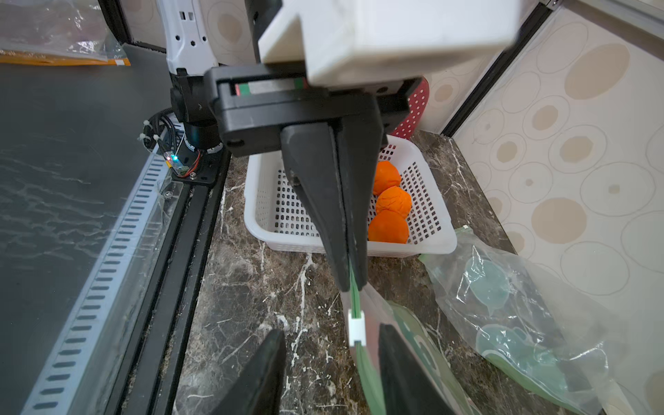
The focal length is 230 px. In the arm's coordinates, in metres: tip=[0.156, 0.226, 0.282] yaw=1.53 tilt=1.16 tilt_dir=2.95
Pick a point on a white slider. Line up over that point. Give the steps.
White slider: at (356, 328)
Going straight down, the gripper lands at: (264, 383)
Offset right in the image ~ 0.016 m
Offset up in the image ~ 0.007 m
Image right, in the arm's axes = (cos(yaw), sin(yaw)) = (cos(1.53), sin(1.53)) = (0.041, 0.999)
Image up, in the arm's axes = (-sin(yaw), cos(yaw)) = (-0.999, 0.041)
Move = offset right * image right + offset up * image up = 0.016 * (0.041, 0.999) + 0.007 * (-0.999, 0.041) = (-0.006, 0.016) m
Goal = tip + move = (0.156, 0.226) + (-0.006, 0.016) = (0.150, 0.242) m
Distance to move = sqrt((-0.006)**2 + 0.016**2) = 0.017 m
Lined up already (within 0.02 m)? 0.017 < 0.02, so yes
